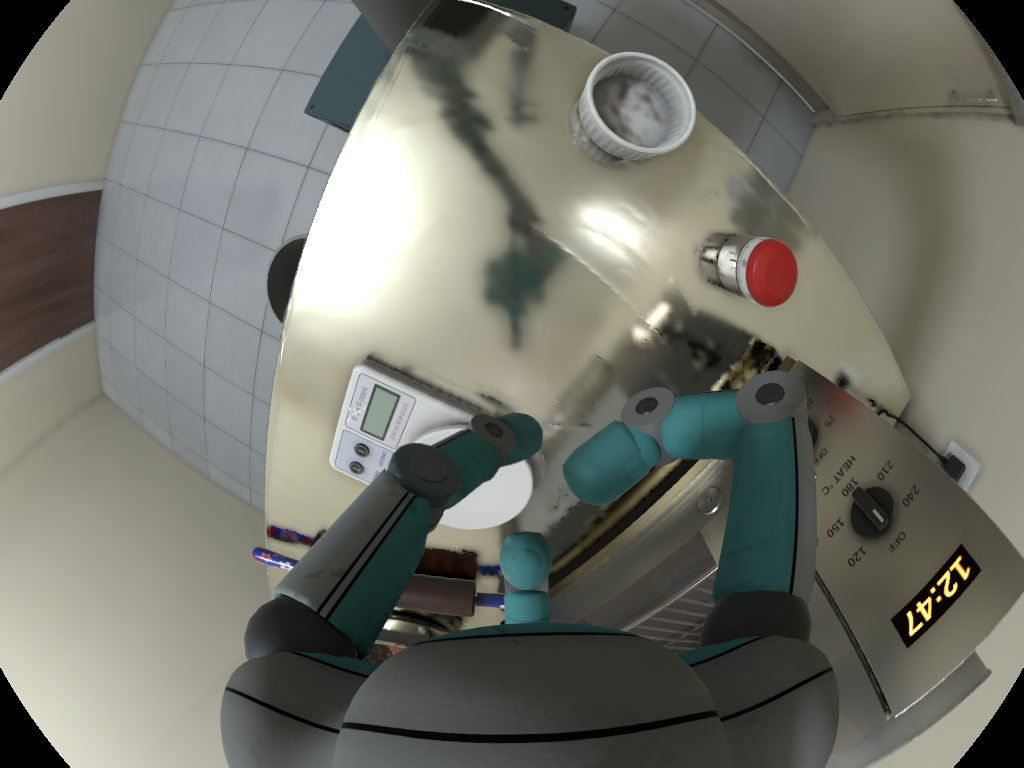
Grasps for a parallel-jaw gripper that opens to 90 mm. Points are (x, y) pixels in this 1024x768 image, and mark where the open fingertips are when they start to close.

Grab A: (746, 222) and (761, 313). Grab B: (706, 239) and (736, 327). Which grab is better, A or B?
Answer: A

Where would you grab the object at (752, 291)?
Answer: [[747, 311], [762, 227]]

